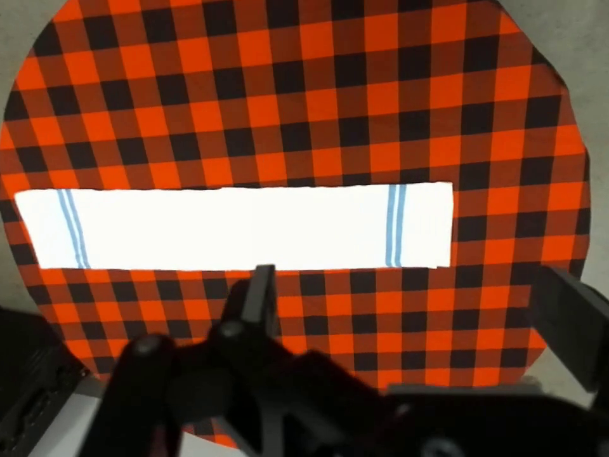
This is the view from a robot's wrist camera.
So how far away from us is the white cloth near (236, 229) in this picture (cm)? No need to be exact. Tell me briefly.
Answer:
About 72 centimeters.
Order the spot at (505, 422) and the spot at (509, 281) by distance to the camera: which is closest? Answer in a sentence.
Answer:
The closer one is the spot at (505, 422).
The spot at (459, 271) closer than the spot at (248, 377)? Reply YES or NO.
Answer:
NO
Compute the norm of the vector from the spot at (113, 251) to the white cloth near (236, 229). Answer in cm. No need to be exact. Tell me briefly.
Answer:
About 22 centimeters, straight-line.
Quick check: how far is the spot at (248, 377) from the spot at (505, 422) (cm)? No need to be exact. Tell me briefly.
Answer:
5 centimeters or so.
